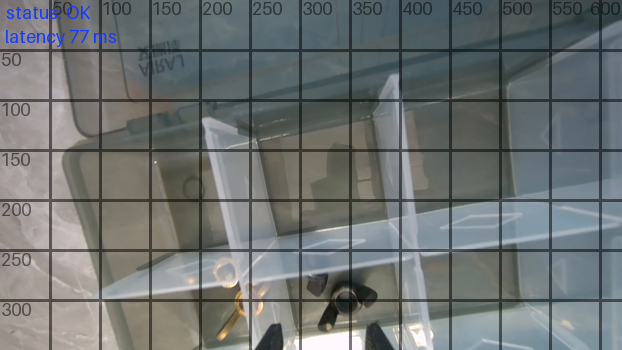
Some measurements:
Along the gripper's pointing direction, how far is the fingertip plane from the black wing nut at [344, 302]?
I'd say 0.045 m.
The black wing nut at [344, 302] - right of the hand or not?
Yes
